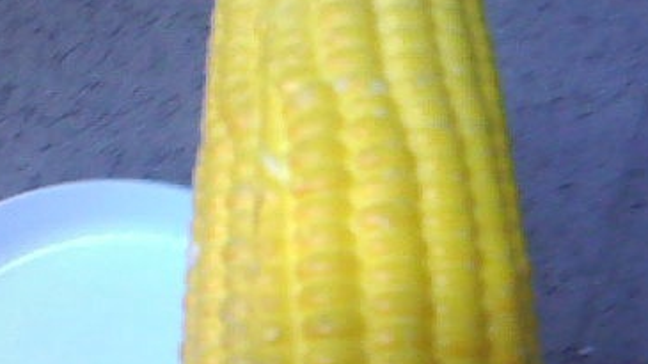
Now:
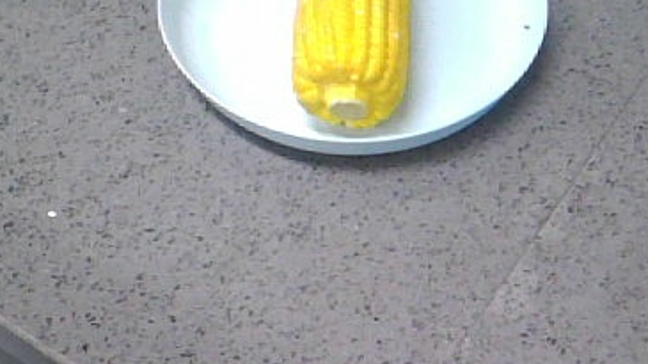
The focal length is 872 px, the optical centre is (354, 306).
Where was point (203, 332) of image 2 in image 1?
out of view
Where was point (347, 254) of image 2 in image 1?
out of view
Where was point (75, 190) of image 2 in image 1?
out of view
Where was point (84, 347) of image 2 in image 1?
out of view
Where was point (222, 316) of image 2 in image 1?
out of view
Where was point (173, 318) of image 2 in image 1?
out of view
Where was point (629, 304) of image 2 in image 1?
out of view
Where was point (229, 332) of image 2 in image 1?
out of view
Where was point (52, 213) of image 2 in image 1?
out of view
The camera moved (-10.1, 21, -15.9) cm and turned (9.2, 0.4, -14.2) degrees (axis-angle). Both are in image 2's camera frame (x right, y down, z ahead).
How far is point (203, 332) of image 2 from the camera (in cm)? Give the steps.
Match in image 1: out of view, so can't triangulate
Depth by eye: about 34.6 cm
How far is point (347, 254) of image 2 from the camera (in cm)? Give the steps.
Match in image 1: out of view, so can't triangulate
Depth by eye: about 36.6 cm
